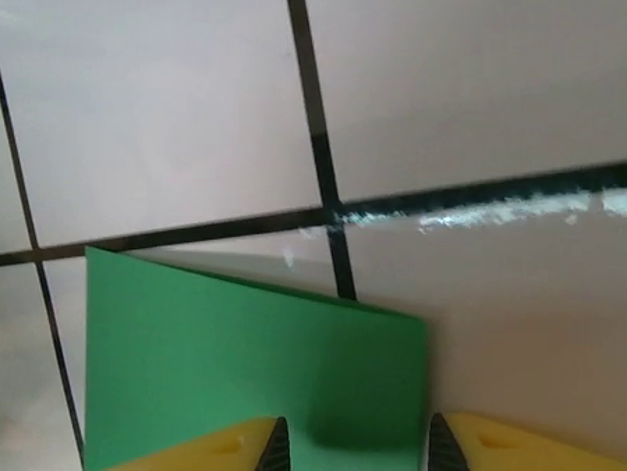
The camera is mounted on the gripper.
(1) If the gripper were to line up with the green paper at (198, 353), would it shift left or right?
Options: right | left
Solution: left
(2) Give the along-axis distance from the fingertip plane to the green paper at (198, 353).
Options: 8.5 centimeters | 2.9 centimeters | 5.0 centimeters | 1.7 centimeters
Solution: 2.9 centimeters
